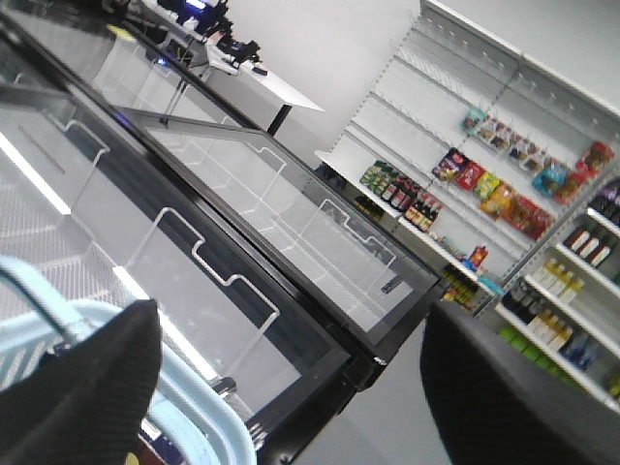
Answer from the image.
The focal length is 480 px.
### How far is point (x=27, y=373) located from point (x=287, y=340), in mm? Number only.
593

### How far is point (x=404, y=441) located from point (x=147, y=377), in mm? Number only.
2538

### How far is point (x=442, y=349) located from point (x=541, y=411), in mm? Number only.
35

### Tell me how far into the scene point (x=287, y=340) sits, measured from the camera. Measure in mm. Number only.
898

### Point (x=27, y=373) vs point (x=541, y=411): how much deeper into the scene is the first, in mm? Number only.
270

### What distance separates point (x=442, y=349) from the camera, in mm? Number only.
109

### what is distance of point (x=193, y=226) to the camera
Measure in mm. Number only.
1019

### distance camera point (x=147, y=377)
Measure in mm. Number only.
110

